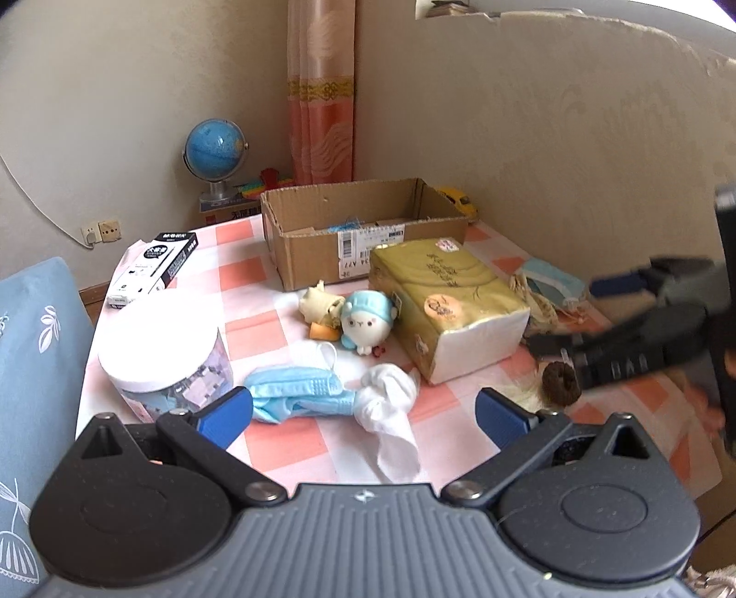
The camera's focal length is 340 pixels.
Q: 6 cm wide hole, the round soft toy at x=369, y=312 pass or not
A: Yes.
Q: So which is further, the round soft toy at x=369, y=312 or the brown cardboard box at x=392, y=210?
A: Checking the round soft toy at x=369, y=312 against the brown cardboard box at x=392, y=210, the farther from the camera turns out to be the brown cardboard box.
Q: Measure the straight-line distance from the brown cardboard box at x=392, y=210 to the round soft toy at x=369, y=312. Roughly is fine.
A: The straight-line distance between the brown cardboard box at x=392, y=210 and the round soft toy at x=369, y=312 is 26 cm.
